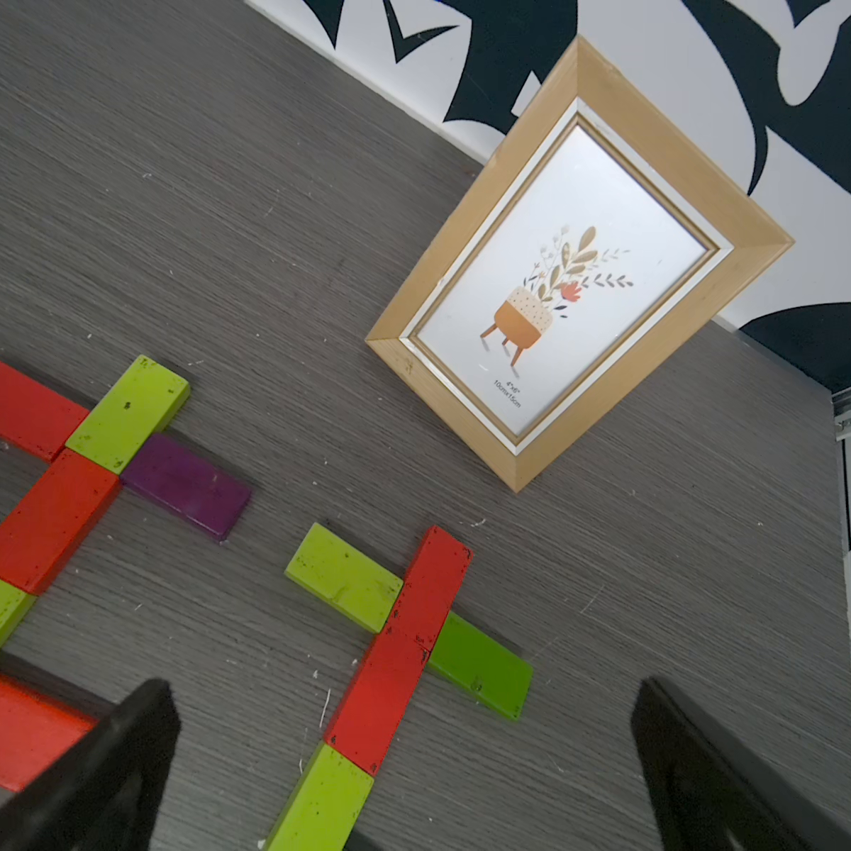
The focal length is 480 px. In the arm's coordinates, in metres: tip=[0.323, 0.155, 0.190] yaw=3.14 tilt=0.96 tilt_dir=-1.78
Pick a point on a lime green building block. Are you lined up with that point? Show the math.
Lime green building block: at (332, 790)
Going straight down, the gripper lands at: (316, 692)
Gap right in the picture ≈ 0.009 m
Gap up in the picture ≈ -0.038 m
Picture right, in the arm's axes = (cos(yaw), sin(yaw)) = (cos(3.14), sin(3.14)) = (-1.000, 0.002)
Picture up, in the arm's axes = (-sin(yaw), cos(yaw)) = (-0.002, -1.000)
Move = gap right × picture right + gap up × picture up = 0.009 × (-1.000, 0.002) + (-0.038) × (-0.002, -1.000) = (-0.009, 0.038) m
Goal = tip + move = (0.323, 0.155) + (-0.009, 0.038) = (0.314, 0.193) m
Length of the move = √((-0.009)² + 0.038²) = 0.039 m
Lined up (within 0.02 m)? 0.039 ≥ 0.02, so no
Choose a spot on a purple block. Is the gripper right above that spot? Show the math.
Purple block: at (167, 474)
Going straight down, the gripper lands at: (316, 692)
Gap right in the picture ≈ -0.089 m
Gap up in the picture ≈ 0.094 m
Picture right, in the arm's axes = (cos(yaw), sin(yaw)) = (cos(3.14), sin(3.14)) = (-1.000, 0.002)
Picture up, in the arm's axes = (-sin(yaw), cos(yaw)) = (-0.002, -1.000)
Move = gap right × picture right + gap up × picture up = -0.089 × (-1.000, 0.002) + 0.094 × (-0.002, -1.000) = (0.089, -0.094) m
Goal = tip + move = (0.323, 0.155) + (0.089, -0.094) = (0.412, 0.061) m
Length of the move = √(0.089² + (-0.094)²) = 0.129 m
Lined up (within 0.02 m)? 0.129 ≥ 0.02, so no
